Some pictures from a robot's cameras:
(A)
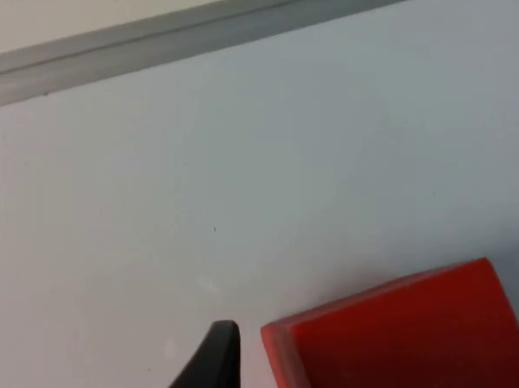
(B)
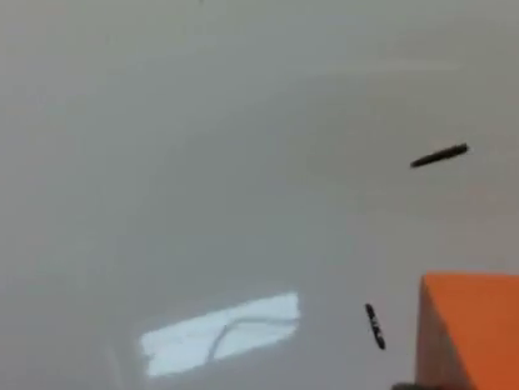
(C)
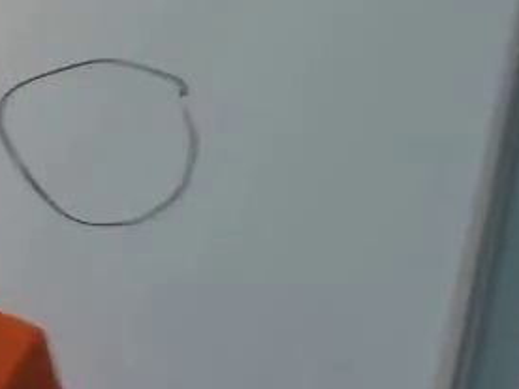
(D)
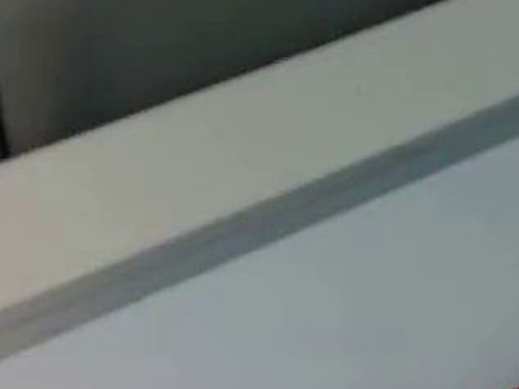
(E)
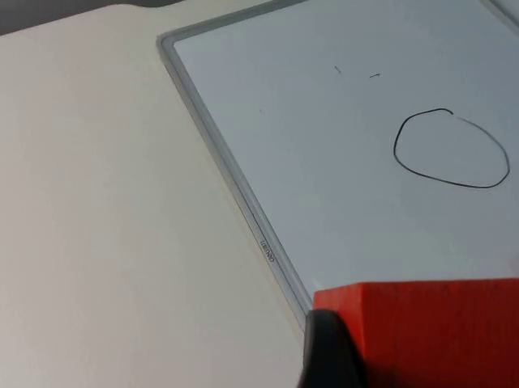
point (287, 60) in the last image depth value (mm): 545
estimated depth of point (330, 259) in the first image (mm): 175
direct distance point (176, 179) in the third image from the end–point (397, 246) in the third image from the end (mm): 105
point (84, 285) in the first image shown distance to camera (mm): 163
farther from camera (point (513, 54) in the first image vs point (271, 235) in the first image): point (513, 54) in the first image
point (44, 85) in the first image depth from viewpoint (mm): 178
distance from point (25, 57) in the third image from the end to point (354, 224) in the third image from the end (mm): 192
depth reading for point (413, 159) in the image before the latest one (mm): 394
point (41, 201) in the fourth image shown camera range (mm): 366
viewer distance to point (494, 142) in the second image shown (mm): 183
